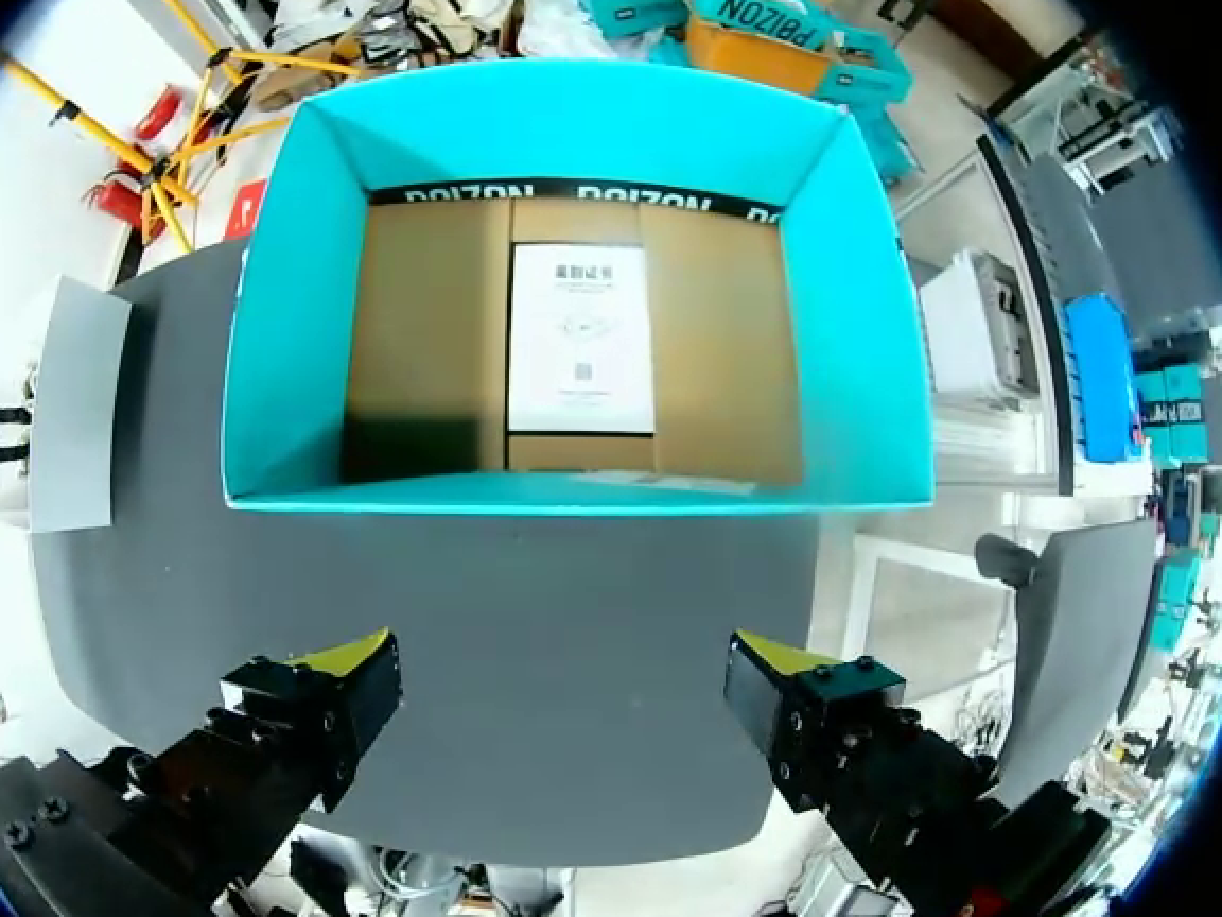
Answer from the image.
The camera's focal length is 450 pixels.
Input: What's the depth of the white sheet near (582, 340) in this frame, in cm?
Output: Maybe 34.8 centimeters.
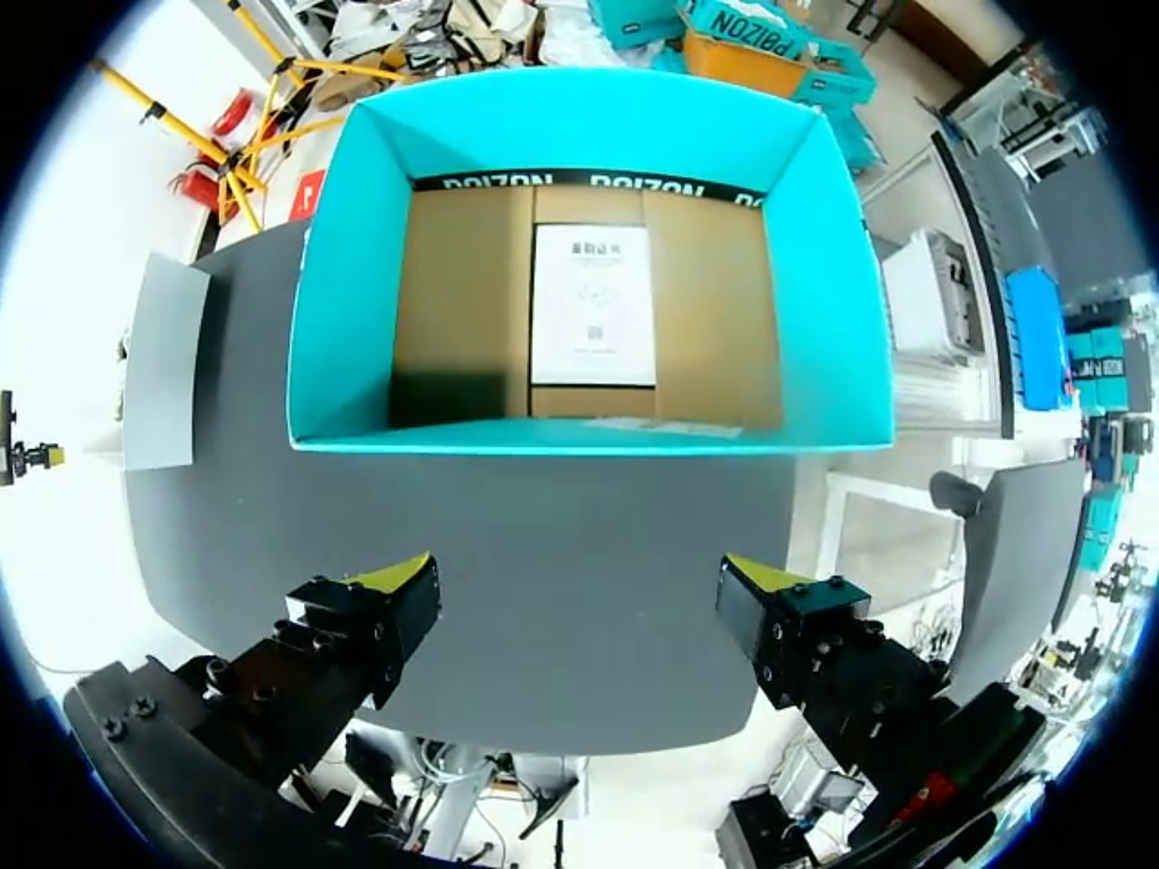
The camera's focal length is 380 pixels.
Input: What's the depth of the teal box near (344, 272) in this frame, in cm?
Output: Maybe 23.9 centimeters.
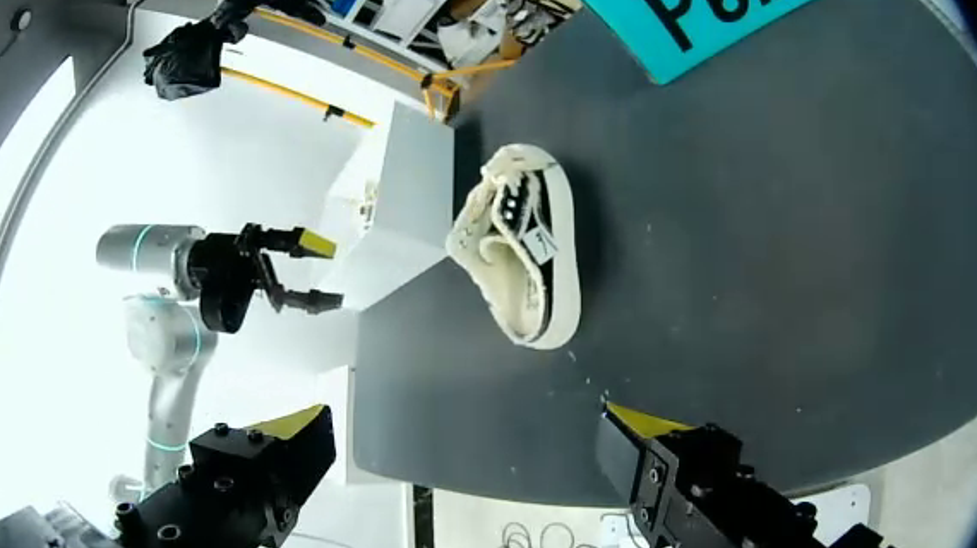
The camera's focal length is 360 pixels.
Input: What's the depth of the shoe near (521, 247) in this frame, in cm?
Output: Maybe 33.7 centimeters.
